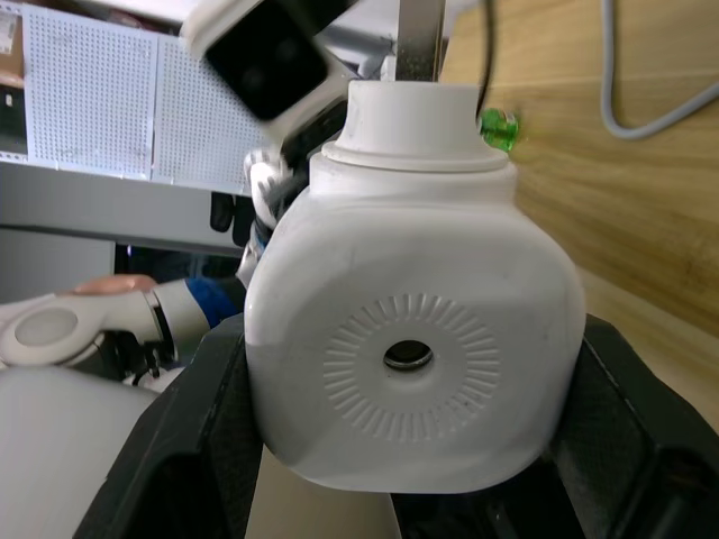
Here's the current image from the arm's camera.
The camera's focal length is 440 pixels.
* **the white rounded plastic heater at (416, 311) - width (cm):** 5
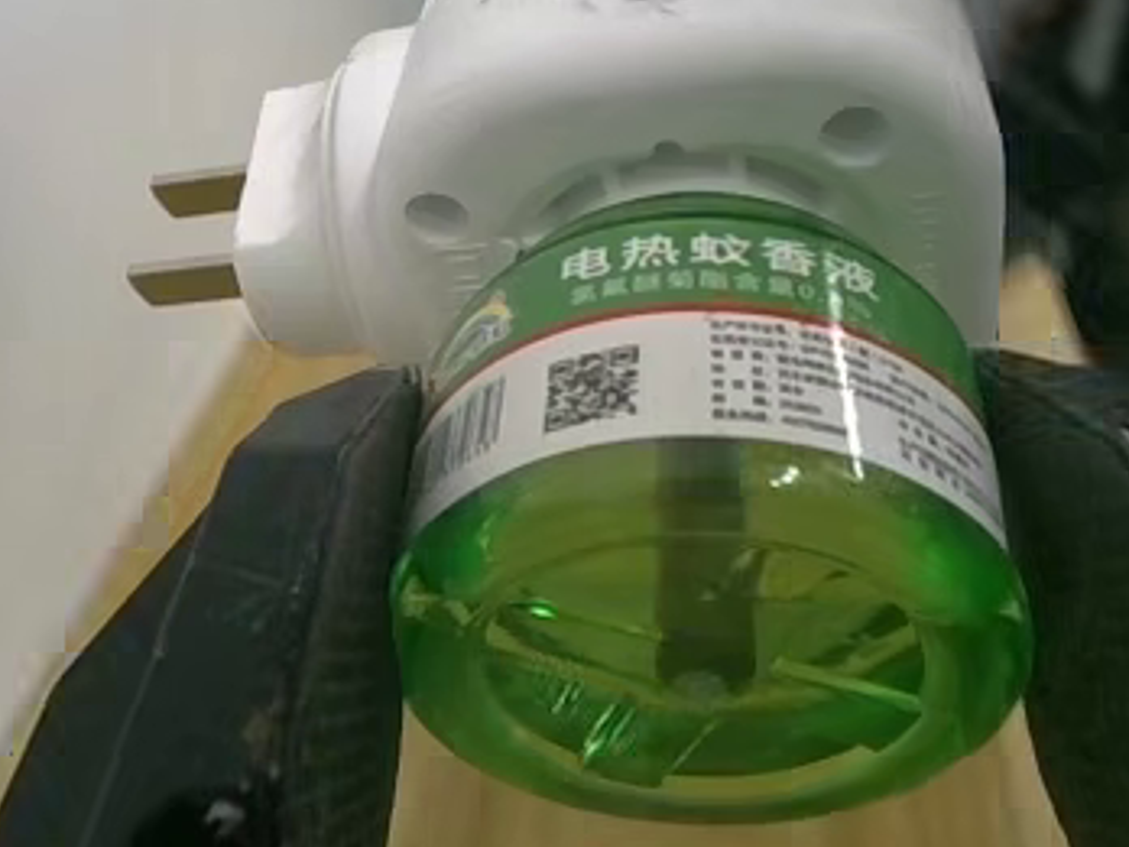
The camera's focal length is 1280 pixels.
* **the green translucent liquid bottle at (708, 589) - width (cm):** 4
